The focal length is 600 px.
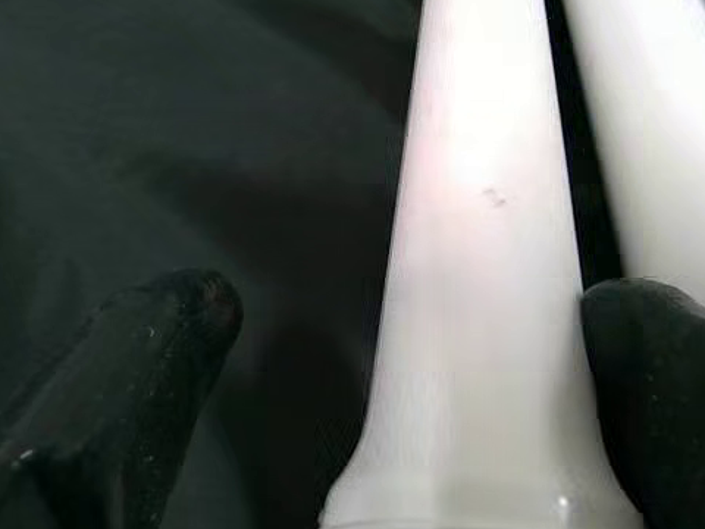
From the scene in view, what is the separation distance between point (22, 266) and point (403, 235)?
0.315 ft

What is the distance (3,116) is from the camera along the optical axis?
7.05 inches

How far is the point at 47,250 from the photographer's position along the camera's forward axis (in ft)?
0.48

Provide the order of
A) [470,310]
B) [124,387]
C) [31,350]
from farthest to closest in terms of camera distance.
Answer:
1. [31,350]
2. [470,310]
3. [124,387]

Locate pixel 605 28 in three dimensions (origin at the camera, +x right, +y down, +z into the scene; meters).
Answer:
(0.064, -0.060, 0.147)

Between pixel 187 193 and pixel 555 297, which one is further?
pixel 187 193

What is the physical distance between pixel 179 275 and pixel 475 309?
4.5 centimetres

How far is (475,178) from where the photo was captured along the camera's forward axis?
0.11 meters

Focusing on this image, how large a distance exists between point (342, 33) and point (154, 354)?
0.15 m

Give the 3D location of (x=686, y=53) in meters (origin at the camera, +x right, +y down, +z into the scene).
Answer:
(0.077, -0.048, 0.133)

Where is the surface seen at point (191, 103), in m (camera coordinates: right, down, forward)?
(-0.048, -0.048, 0.178)

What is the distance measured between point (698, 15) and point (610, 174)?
5.1 cm

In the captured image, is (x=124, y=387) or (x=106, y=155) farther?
(x=106, y=155)

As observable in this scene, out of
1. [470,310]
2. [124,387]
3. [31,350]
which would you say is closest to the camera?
[124,387]

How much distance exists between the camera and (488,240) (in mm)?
98

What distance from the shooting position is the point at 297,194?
0.497 ft

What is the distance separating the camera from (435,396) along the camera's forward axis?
0.08 m

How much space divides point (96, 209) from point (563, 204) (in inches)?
4.53

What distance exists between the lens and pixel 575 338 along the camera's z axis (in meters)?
0.09

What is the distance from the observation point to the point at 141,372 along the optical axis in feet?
0.21

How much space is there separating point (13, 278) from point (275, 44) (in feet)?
0.35

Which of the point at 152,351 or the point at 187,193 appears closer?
the point at 152,351

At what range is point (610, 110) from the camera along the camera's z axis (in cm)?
13.7
